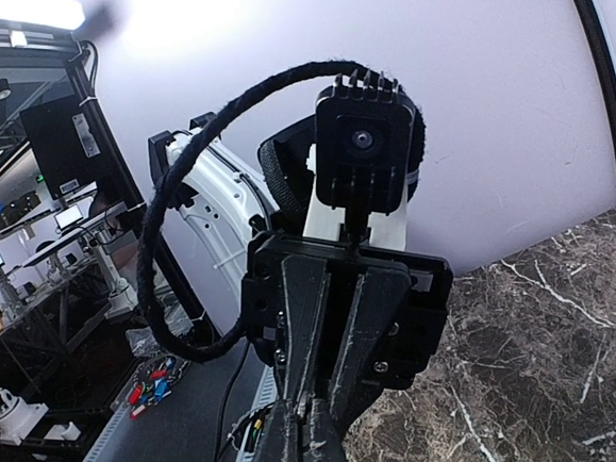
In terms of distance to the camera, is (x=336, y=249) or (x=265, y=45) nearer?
(x=336, y=249)

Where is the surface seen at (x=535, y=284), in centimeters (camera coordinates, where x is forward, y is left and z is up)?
(52.2, -37.9, -8.9)

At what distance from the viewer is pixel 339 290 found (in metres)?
0.162

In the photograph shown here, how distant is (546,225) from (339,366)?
739mm

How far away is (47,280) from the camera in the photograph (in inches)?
119.06

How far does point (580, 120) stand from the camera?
1.924 feet

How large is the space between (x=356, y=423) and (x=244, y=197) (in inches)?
12.93

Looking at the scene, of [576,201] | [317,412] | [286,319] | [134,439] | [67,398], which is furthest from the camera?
[67,398]

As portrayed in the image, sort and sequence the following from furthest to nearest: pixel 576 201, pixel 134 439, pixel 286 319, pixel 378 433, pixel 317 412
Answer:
1. pixel 576 201
2. pixel 134 439
3. pixel 378 433
4. pixel 286 319
5. pixel 317 412

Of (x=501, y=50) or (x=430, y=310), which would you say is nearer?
(x=430, y=310)

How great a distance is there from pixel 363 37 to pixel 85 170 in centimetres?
68.5

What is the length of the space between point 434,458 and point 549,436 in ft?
0.430

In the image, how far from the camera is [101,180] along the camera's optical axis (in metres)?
0.803

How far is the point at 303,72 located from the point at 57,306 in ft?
12.791

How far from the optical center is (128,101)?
64.4 cm

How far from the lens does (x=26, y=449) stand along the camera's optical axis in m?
0.584

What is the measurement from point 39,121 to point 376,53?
2.420 ft

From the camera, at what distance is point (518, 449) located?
295 mm

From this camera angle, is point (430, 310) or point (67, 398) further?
point (67, 398)

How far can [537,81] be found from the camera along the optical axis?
0.574m

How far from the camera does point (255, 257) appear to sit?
0.170 metres

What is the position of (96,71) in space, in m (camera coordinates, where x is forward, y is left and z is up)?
(0.625, 0.442, 0.334)

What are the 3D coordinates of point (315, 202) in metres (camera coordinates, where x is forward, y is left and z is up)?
(0.181, -0.004, 0.014)
